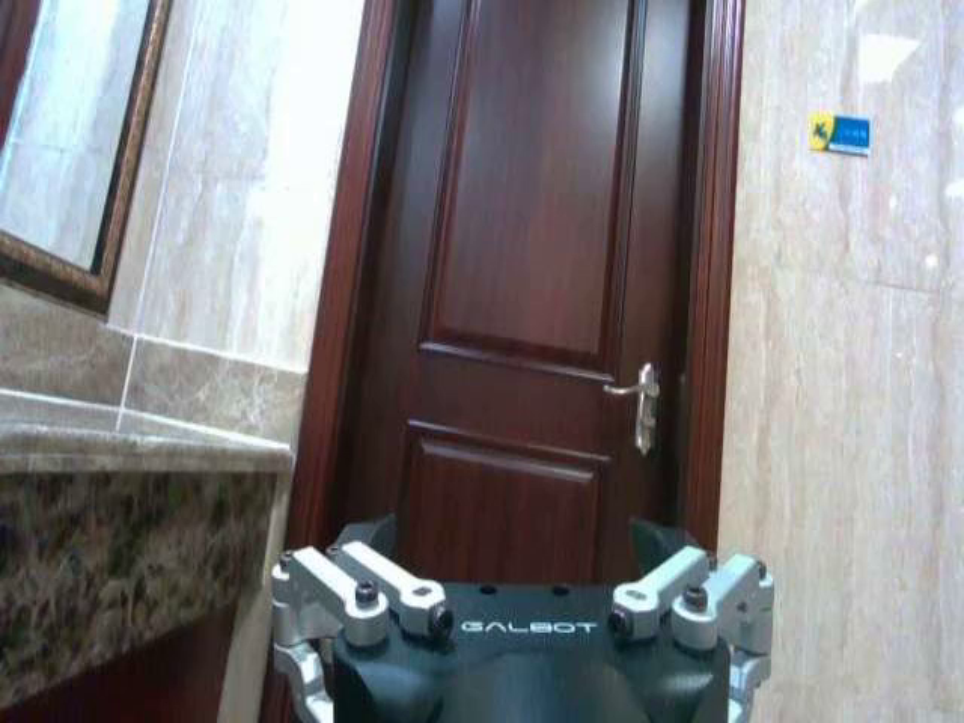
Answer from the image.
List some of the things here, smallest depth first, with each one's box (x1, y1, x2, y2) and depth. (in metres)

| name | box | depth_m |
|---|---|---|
| blue and yellow sign | [809, 113, 871, 157] | 1.011 |
| framed mirror | [0, 0, 172, 315] | 1.064 |
| dark brown wooden door | [337, 0, 690, 583] | 1.078 |

